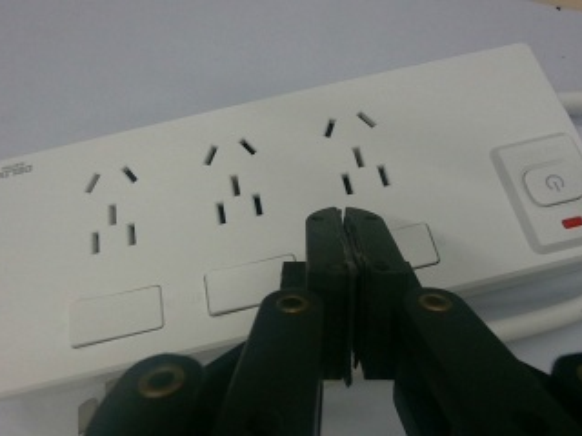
Prompt: how wide the power button located at (555,186) is?
Response: 0.7 in

Prompt: Say the depth of the red indicator located at (575,222).
(a) 4.8 in
(b) 7.1 in
Response: (a) 4.8 in

Prompt: what depth is the power button located at (555,186) at
(a) 2.2 in
(b) 7.5 in
(c) 5.0 in
(d) 3.3 in
Response: (c) 5.0 in

Prompt: distance from camera to the power strip located at (142,224)?
(a) 5.3 in
(b) 10.7 in
(c) 21.5 in
Response: (a) 5.3 in

